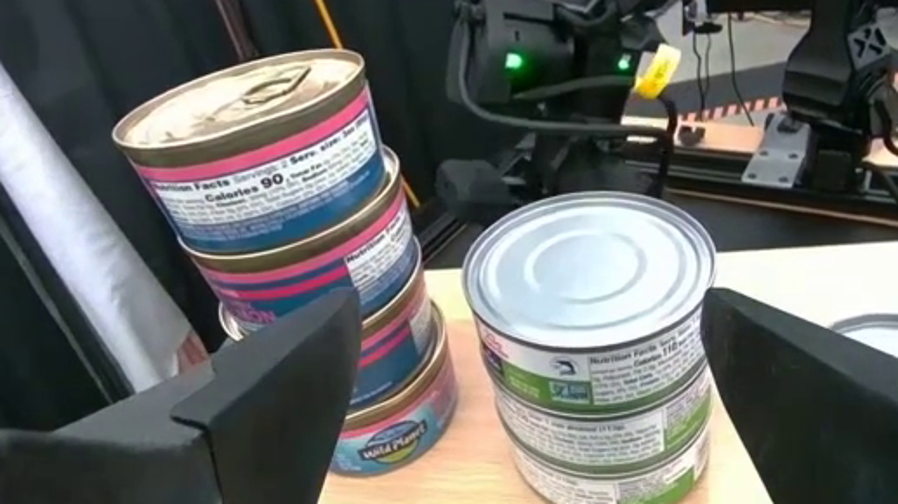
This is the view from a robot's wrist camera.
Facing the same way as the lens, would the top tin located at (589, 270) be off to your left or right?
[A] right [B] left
[A]
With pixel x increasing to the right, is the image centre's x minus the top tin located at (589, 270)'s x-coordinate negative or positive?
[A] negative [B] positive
[A]
